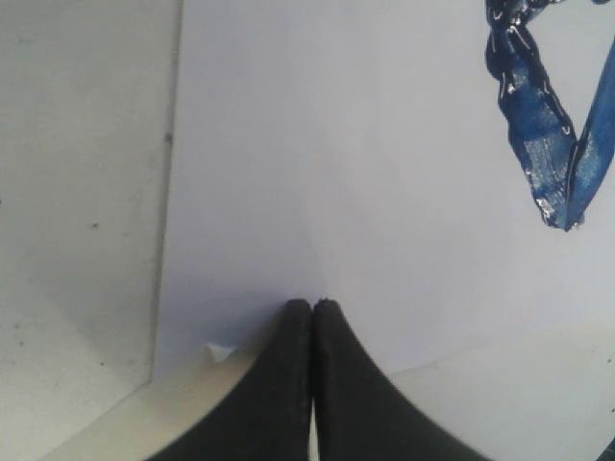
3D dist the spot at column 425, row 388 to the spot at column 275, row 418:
112 mm.
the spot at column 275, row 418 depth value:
69 mm.
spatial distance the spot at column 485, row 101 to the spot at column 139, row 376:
124 mm.
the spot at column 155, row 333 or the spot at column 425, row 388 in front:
The spot at column 155, row 333.
